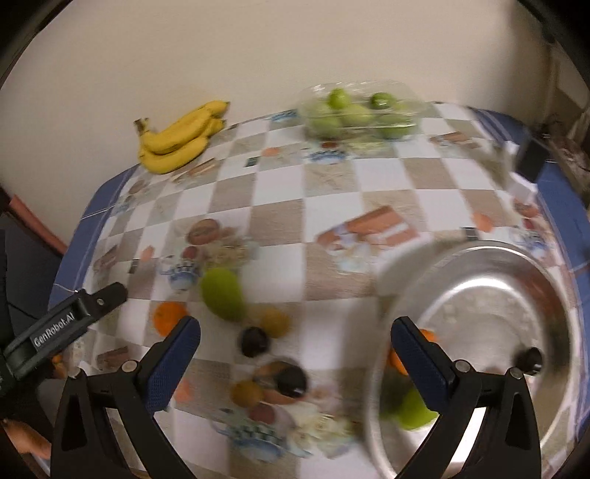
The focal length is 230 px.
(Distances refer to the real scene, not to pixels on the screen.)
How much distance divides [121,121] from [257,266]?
53.2 centimetres

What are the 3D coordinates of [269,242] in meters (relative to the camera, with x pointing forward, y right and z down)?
(0.239, -0.026, -0.012)

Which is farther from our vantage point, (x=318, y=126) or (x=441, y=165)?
(x=318, y=126)

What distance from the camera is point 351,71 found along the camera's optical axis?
30.5cm

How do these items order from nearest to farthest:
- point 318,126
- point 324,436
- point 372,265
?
point 324,436, point 372,265, point 318,126

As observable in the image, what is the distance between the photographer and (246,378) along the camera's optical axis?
6.92 inches

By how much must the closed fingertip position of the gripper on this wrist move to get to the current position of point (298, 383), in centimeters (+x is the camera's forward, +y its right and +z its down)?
(2.0, 0.2, 6.0)

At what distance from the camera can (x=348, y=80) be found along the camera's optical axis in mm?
322

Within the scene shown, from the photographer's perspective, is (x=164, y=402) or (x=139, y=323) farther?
(x=139, y=323)

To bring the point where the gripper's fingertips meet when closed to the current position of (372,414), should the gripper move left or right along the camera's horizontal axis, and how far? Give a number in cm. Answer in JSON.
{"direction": "right", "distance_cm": 5.1}

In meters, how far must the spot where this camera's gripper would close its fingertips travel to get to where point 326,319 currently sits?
0.067

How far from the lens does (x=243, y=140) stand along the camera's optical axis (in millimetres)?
364

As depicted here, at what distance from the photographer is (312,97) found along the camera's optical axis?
0.310m

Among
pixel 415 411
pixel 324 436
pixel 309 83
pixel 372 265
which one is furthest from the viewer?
pixel 309 83

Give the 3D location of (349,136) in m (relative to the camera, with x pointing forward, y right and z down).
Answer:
(0.293, 0.080, -0.171)

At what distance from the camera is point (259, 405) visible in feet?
0.527

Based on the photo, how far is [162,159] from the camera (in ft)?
1.189

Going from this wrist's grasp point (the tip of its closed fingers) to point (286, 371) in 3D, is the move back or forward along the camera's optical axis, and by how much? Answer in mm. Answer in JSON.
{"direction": "forward", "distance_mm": 28}

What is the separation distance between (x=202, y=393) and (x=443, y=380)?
20.4 cm

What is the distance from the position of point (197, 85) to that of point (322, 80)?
248 millimetres

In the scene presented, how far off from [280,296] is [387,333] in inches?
4.06

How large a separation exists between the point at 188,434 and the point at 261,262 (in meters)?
0.200

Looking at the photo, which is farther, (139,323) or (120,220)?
(120,220)

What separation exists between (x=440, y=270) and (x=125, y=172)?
0.722m

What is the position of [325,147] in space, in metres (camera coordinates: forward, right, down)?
(0.297, 0.045, -0.153)

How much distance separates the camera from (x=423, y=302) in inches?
6.24

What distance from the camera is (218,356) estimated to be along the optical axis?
0.627 feet
